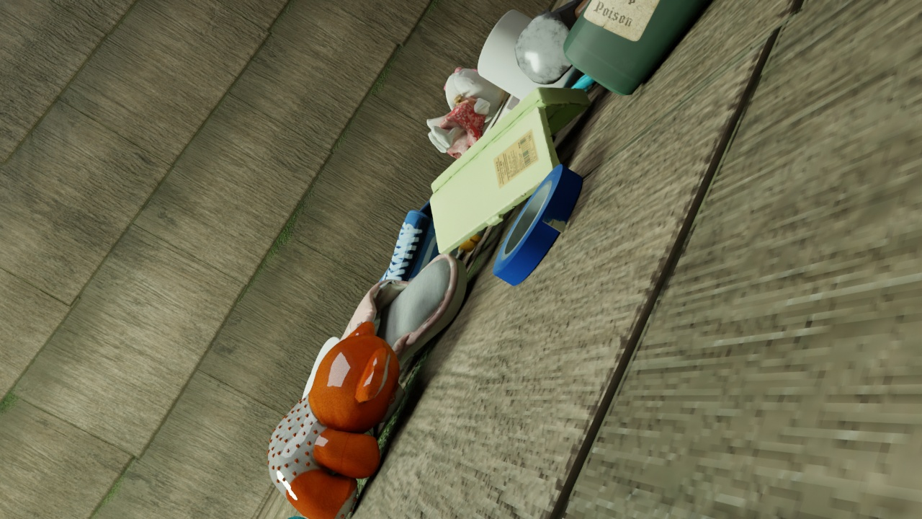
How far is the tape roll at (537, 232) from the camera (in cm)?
48.8
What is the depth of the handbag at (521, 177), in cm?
73.7
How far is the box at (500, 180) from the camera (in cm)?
63.9
